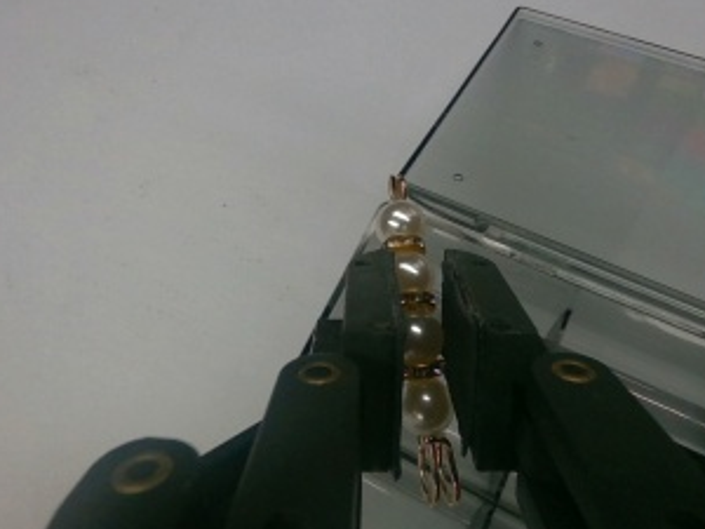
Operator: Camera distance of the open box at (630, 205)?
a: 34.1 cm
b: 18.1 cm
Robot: b
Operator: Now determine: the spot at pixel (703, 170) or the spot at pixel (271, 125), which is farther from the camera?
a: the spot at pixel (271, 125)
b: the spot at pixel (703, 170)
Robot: a
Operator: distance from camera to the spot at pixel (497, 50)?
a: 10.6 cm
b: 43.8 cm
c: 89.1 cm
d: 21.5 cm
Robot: d
